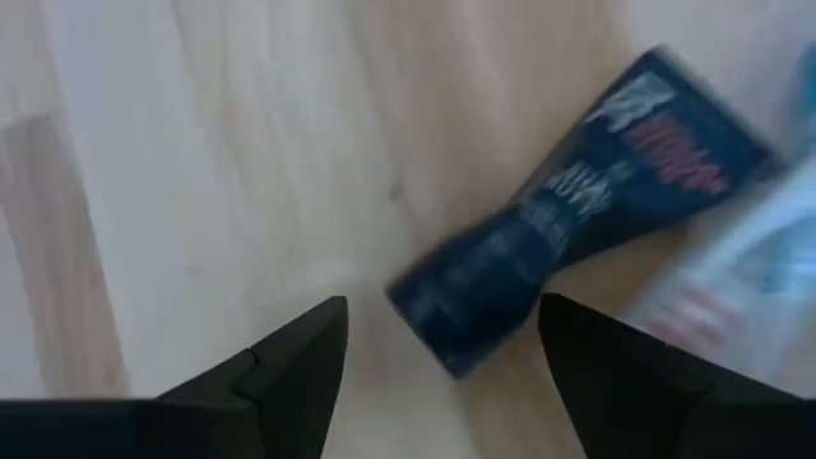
1. If the dark navy tube located at (570, 209) is tapped gently on its left side as the camera sees it, so it shifts a bit, are the wrapped toothbrush located at (752, 249) and the dark navy tube located at (570, 209) further apart or closer together afterwards?
Closer together.
2. Would the left-right distance between the dark navy tube located at (570, 209) and the wrapped toothbrush located at (752, 249) start shrinking if the dark navy tube located at (570, 209) rolled toward the right of the picture?
Yes.
